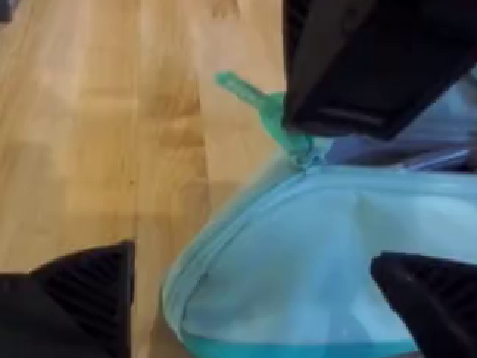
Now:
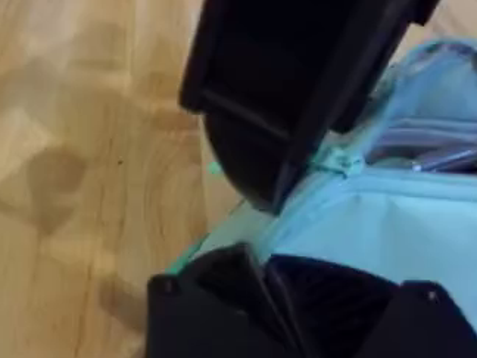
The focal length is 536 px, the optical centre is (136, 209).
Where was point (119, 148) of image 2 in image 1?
[130, 169]
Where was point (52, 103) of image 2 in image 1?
[66, 132]
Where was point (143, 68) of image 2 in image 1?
[150, 91]
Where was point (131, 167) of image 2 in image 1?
[142, 186]
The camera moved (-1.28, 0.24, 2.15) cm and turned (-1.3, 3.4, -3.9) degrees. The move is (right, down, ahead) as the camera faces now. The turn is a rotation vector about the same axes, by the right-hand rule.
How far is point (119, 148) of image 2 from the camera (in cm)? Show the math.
Same point in image 1: (130, 169)
Lens distortion: small
Without the rotation = (130, 169) rotated by (1.3, -3.4, 3.9) degrees = (101, 155)
Disparity in x = 101 - 119 = -18 px
Pixels from centre = 101 - 136 = -35 px
Depth = (focal length · move right - pixels from centre · move ahead) / disparity = (536 · (-1.28) - (-35) · 2.15) / (-18) = (-686.08 - (-75.25)) / (-18) = -610.83 / (-18) = 33.9 cm
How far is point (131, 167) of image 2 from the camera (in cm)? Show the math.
Same point in image 1: (142, 186)
Lens distortion: small
Without the rotation = (142, 186) rotated by (1.3, -3.4, 3.9) degrees = (112, 173)
Disparity in x = 112 - 131 = -19 px
Pixels from centre = 112 - 136 = -24 px
Depth = (focal length · move right - pixels from centre · move ahead) / disparity = (536 · (-1.28) - (-24) · 2.15) / (-19) = (-686.08 - (-51.6)) / (-19) = -634.48 / (-19) = 33.4 cm
